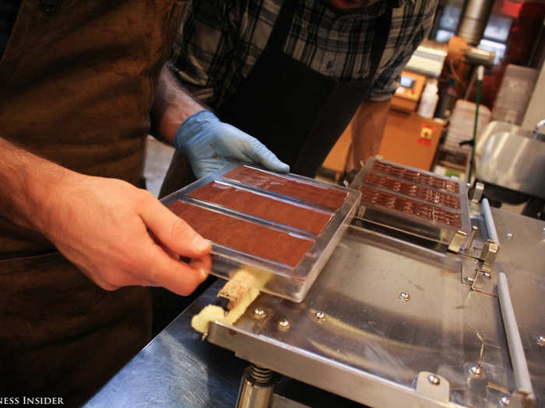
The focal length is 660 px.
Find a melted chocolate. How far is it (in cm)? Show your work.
Position in the image: (243, 234)
Edges: (168, 207), (304, 256)
Span in pixels = √((304 − 168)² + (256 − 207)²) = 145 px
True span ≈ 14.7 cm
Distance = focal length × true span / span in pixels = 660 × 14.7 / 145 = 66.9 cm
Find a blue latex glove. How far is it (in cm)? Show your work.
Position in the image: (220, 145)
Edges: (176, 133), (289, 166)
Span in pixels = √((289 − 176)² + (166 − 133)²) = 118 px
True span ≈ 16.5 cm
Distance = focal length × true span / span in pixels = 660 × 16.5 / 118 = 92.3 cm
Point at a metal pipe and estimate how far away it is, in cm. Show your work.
Position in the image: (515, 342)
Edges: (499, 273), (529, 406)
Span in pixels = √((529 − 499)² + (406 − 273)²) = 136 px
True span ≈ 12.8 cm
Distance = focal length × true span / span in pixels = 660 × 12.8 / 136 = 62.1 cm
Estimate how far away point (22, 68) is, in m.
0.755
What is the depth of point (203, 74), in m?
1.102
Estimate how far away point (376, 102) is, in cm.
134.5
